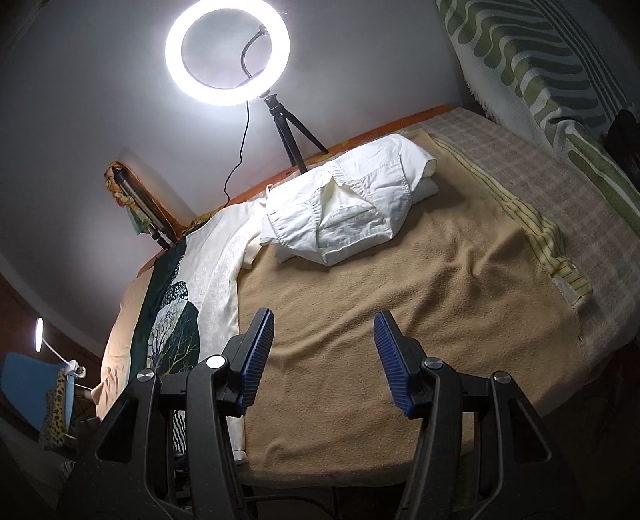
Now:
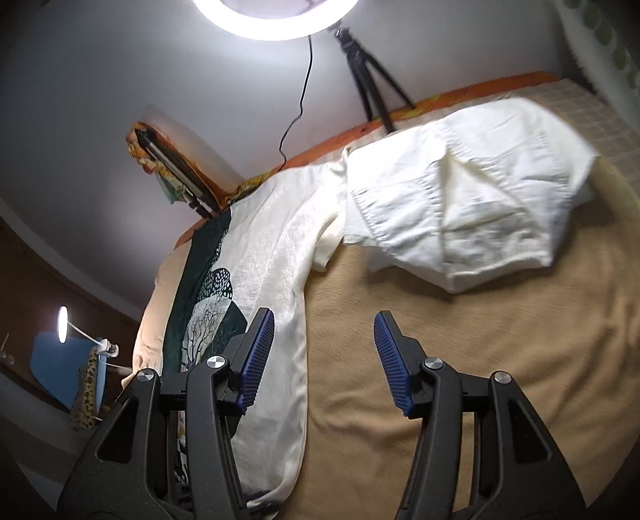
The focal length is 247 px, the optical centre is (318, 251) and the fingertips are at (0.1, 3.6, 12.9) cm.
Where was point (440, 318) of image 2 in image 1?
[320, 281]
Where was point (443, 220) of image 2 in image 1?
[320, 222]
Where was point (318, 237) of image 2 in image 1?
[246, 245]
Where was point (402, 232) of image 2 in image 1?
[294, 232]
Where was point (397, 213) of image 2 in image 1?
[292, 222]
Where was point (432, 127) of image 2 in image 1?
[327, 165]
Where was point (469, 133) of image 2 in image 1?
[351, 166]
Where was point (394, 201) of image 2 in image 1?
[292, 215]
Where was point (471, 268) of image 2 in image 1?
[337, 247]
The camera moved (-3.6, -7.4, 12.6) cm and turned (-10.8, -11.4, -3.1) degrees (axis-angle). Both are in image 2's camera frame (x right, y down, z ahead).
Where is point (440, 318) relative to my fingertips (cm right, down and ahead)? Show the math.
In image 1: (320, 281)
Lens distortion: too large to triangulate
Depth ≈ 18.0 cm
Right of the camera ≈ 10.1 cm
Down from the camera ≈ 5.5 cm
From the fingertips = (right, down, depth) − fingertips = (10.1, 5.5, 18.0) − (0.1, 3.6, 12.9) = (10.0, 1.9, 5.1) cm
Between the fingers? no
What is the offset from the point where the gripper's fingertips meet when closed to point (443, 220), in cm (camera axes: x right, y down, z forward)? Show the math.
In image 1: (320, 222)
Lens distortion: too large to triangulate
Depth ≈ 19.5 cm
Right of the camera ≈ 10.9 cm
Down from the camera ≈ -2.8 cm
From the fingertips = (right, down, depth) − fingertips = (10.9, -2.8, 19.5) − (0.1, 3.6, 12.9) = (10.8, -6.4, 6.6) cm
Between the fingers? no
